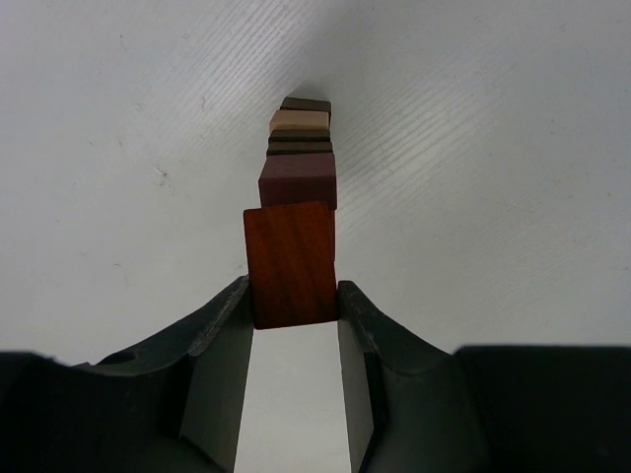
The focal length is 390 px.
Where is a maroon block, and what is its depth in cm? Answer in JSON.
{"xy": [298, 182], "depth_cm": 14.5}
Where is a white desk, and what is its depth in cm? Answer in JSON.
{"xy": [513, 138], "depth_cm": 25.1}
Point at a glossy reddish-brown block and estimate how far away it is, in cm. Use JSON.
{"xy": [291, 265], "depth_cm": 13.9}
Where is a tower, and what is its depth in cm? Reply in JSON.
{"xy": [300, 148], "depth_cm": 17.2}
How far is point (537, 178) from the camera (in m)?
0.265
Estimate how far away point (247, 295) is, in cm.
13.2
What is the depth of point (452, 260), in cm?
30.2
